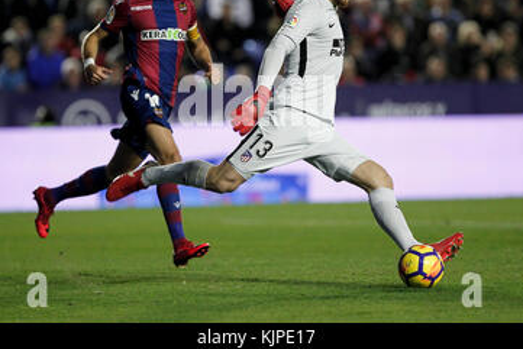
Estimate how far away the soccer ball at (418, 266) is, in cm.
863.3
